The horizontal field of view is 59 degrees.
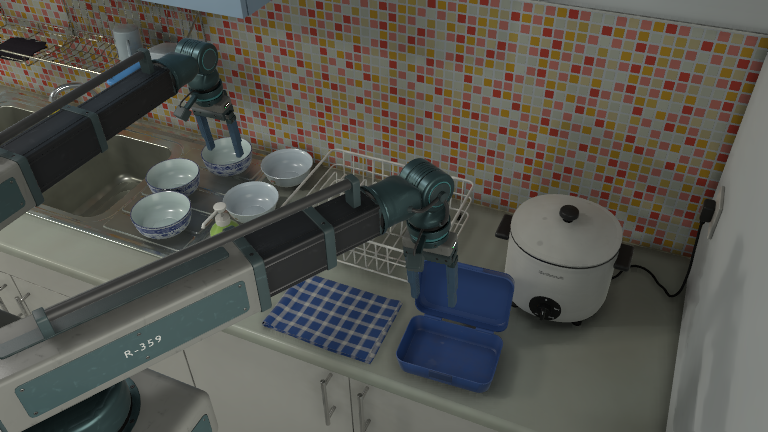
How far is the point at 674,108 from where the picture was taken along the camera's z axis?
4.872 ft

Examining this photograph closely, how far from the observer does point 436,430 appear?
1.523 m

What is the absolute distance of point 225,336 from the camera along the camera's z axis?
65.35 inches

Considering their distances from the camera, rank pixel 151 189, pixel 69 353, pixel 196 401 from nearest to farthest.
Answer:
1. pixel 69 353
2. pixel 196 401
3. pixel 151 189

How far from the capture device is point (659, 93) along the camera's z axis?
1479mm

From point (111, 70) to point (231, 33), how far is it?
2.476 ft

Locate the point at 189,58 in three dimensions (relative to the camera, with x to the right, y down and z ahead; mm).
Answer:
(-374, -303, 1302)

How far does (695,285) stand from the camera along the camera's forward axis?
4.821 ft

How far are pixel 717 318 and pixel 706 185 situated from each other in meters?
0.561

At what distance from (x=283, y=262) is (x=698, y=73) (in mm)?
1027

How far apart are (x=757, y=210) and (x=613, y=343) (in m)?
0.570

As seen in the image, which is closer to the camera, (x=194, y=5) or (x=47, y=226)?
(x=194, y=5)

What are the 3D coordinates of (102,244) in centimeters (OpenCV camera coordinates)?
(-74.2, 7.5, 178.1)

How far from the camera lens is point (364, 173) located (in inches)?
78.15

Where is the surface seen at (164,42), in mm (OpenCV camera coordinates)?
(-649, -513, 2001)

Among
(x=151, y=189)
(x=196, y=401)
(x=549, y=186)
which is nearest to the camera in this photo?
(x=196, y=401)

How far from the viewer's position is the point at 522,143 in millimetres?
1700

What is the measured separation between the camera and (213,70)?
136.7 centimetres

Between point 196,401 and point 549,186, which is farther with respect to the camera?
point 549,186

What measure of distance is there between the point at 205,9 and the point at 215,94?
0.201m

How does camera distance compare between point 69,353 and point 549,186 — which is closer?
point 69,353

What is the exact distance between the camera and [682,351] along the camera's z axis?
1.395 meters

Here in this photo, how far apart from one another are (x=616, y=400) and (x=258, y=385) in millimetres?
877
